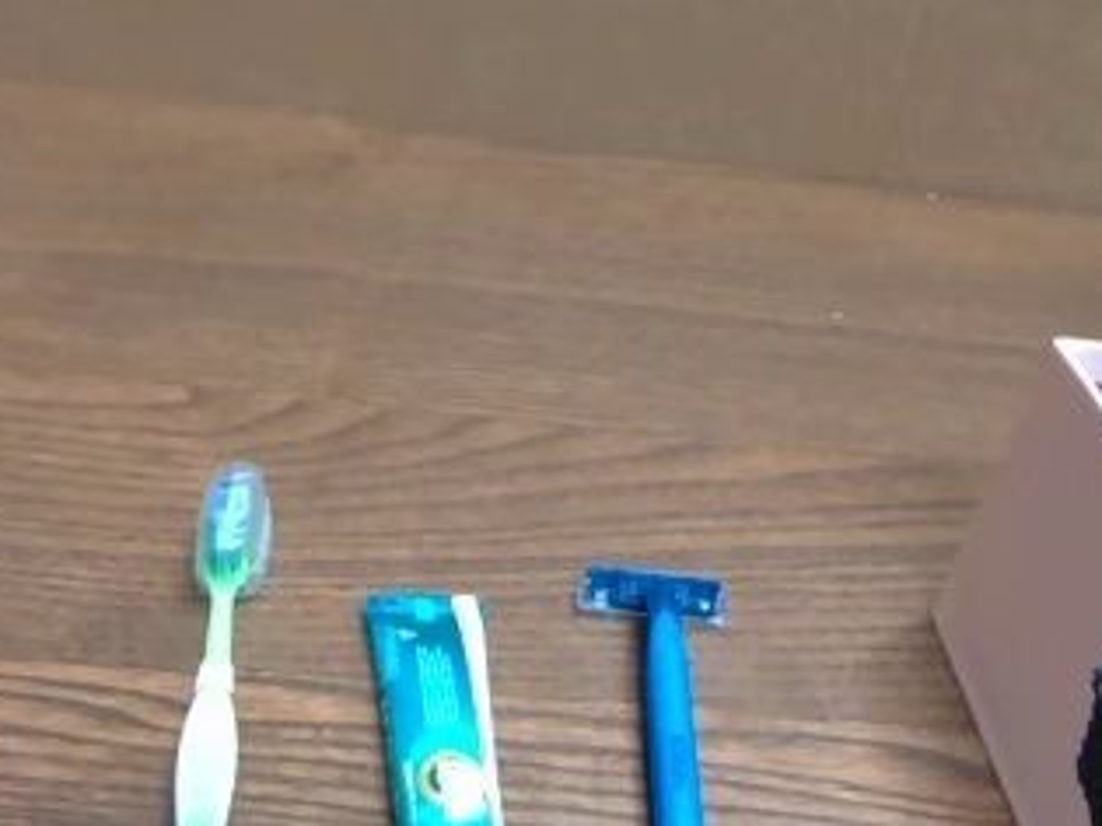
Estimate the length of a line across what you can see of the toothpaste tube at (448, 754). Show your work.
Actual size ≈ 2.4 cm
Endpoints: (389, 761), (490, 750)
Apparent size = √((490 - 389)² + (761 - 750)²) = 102 px
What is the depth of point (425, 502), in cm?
36.0
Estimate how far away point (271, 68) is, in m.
0.59
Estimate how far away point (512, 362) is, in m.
0.44
